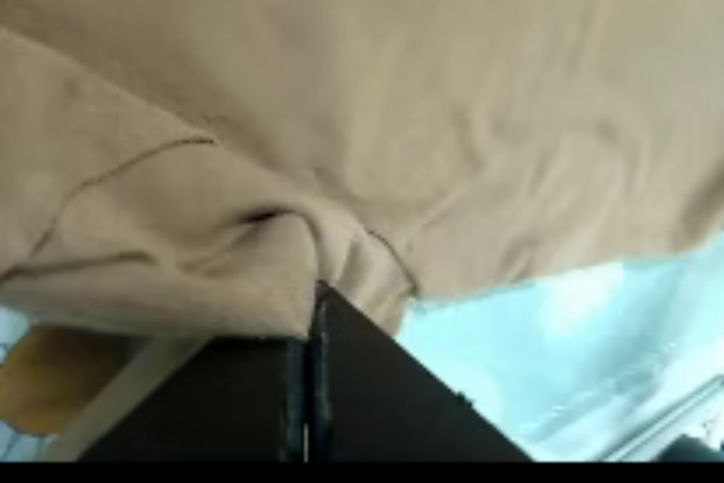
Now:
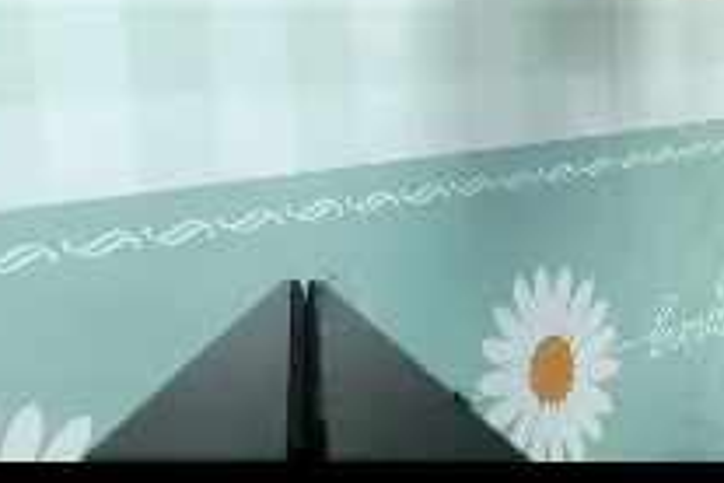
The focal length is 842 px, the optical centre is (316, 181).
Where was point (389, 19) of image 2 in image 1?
out of view
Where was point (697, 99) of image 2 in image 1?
out of view
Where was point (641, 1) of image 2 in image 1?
out of view
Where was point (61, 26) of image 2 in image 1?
out of view
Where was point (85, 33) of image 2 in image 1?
out of view
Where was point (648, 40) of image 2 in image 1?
out of view
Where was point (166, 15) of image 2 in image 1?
out of view
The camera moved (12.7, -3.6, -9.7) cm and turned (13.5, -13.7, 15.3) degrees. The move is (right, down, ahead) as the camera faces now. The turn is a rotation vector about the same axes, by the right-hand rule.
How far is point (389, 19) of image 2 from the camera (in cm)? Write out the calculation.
Match in image 1: out of view, so can't triangulate
Estimated depth ≈ 41.6 cm
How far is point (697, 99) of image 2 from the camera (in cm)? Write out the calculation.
Match in image 1: out of view, so can't triangulate
Estimated depth ≈ 56.2 cm
